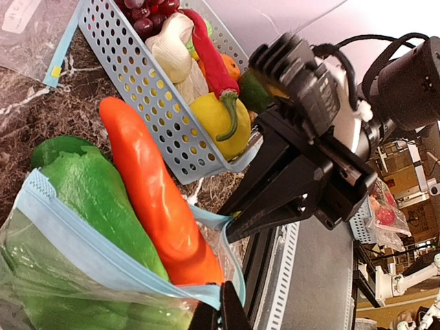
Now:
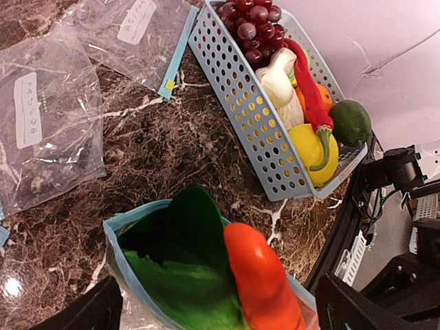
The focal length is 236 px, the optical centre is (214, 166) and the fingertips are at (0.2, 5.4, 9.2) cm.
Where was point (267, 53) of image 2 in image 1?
[158, 21]
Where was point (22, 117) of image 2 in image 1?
out of view
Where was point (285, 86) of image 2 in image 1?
[181, 55]
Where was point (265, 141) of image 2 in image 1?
[164, 118]
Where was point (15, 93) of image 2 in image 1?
out of view
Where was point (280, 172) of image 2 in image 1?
[186, 149]
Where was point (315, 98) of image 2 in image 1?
[216, 63]
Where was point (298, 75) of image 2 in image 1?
[195, 42]
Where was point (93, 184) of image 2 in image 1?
out of view
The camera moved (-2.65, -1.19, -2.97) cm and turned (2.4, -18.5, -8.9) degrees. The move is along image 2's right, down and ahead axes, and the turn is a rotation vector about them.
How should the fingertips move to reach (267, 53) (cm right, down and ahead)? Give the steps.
Same point in image 1: (158, 21)
Lens distortion: too large to triangulate
Depth: about 24.7 cm
Right of the camera: about 6.1 cm
Down from the camera: about -13.0 cm
From the fingertips = (right, down, depth) - fingertips = (6.1, -13.0, 24.7) - (0.2, 5.4, 9.2) = (5.9, -18.4, 15.5) cm
Between the fingers? no
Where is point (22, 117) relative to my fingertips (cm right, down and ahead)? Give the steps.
Same point in image 1: out of view, so can't triangulate
Depth: about 17.8 cm
Right of the camera: about -19.2 cm
Down from the camera: about -4.8 cm
From the fingertips = (right, down, depth) - fingertips = (-19.2, -4.8, 17.8) - (0.2, 5.4, 9.2) = (-19.4, -10.2, 8.6) cm
Between the fingers? no
